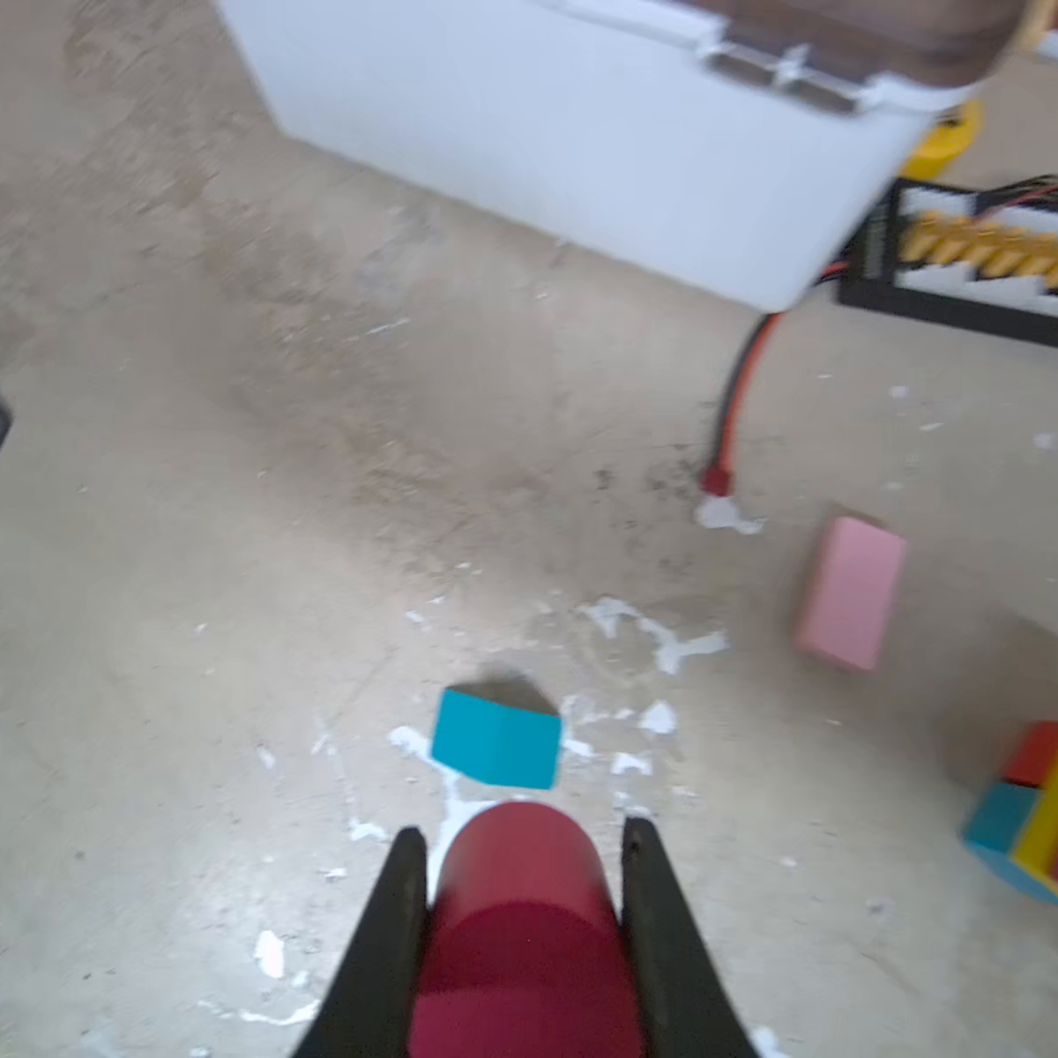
To place the teal block at [502, 743] at the pink block at [848, 600], the robot would have to move it horizontally to the right in the image.
The pink block at [848, 600] reaches the red block at [1042, 743] after moving, by the camera's directions, 7.4 cm right, 5.5 cm down and 1.5 cm back.
